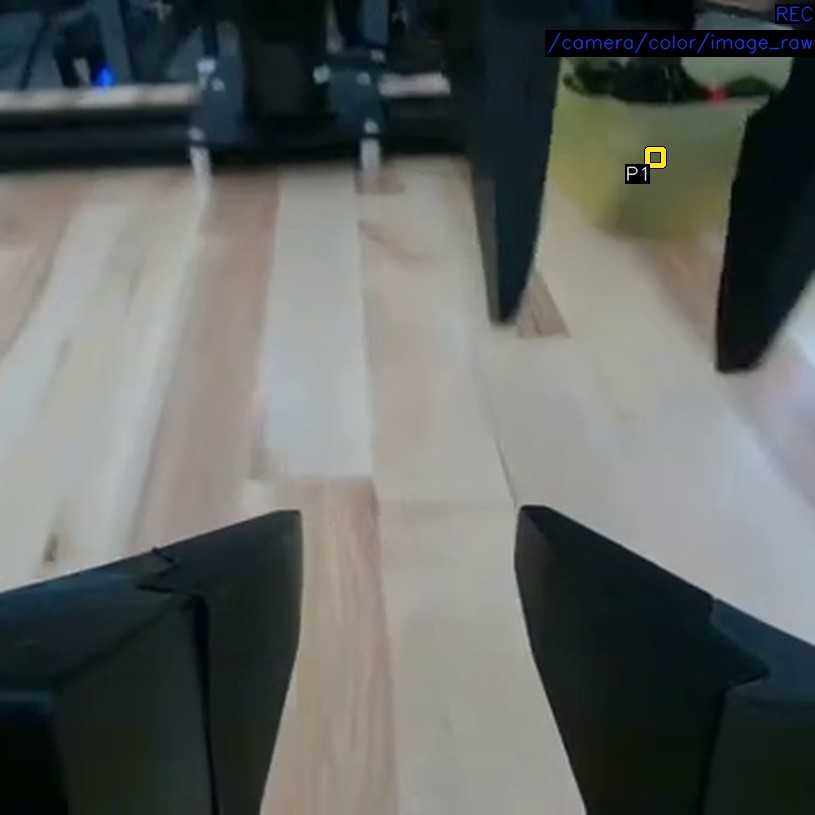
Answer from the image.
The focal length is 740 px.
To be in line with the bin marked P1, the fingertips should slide 14 centimeters to the right.
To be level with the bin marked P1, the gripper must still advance 28 centimeters.
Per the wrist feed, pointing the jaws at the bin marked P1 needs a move up.
